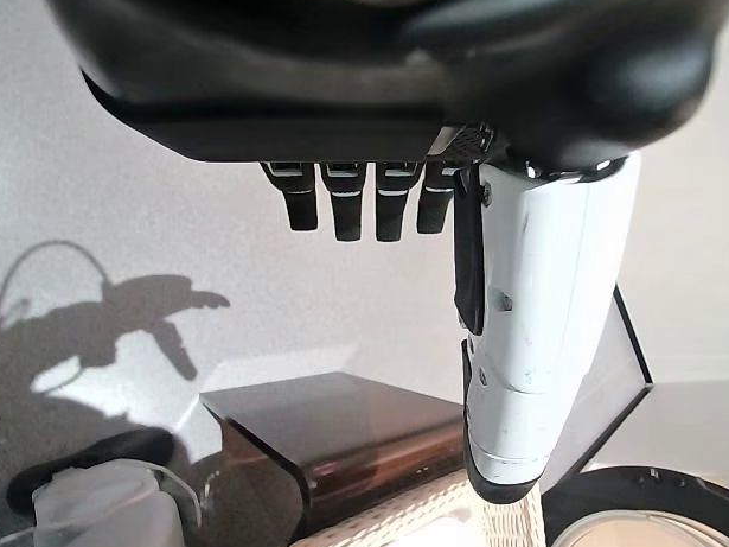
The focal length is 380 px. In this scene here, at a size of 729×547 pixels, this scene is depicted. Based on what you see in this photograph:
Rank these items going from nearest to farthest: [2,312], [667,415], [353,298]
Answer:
[2,312] < [353,298] < [667,415]

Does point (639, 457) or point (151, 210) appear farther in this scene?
point (639, 457)

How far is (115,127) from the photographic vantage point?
0.650m

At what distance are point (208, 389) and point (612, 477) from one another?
65.0 centimetres

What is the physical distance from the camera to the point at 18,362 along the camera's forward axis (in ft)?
1.699

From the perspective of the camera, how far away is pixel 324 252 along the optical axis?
0.820 metres

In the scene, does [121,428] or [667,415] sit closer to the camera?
[121,428]

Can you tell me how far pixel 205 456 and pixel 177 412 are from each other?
0.267ft

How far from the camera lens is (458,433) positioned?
446 millimetres

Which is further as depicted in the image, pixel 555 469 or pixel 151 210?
pixel 555 469

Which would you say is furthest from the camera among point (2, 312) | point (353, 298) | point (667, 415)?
point (667, 415)

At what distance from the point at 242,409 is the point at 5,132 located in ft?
1.744

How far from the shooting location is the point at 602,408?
4.261ft

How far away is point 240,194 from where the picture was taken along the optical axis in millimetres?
746

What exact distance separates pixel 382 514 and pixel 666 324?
1.560 meters

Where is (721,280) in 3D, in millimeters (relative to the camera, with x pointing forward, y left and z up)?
(1249, -1181, -23)

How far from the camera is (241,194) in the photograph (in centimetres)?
74.8

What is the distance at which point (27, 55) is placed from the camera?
1.972ft

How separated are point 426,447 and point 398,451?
3.9cm

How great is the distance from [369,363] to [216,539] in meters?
0.385

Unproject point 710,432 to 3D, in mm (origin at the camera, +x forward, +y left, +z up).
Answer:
(1103, -1004, -461)

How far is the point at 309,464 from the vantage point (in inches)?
13.31

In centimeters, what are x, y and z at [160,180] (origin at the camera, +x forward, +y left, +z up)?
(67.0, 35.3, 16.0)
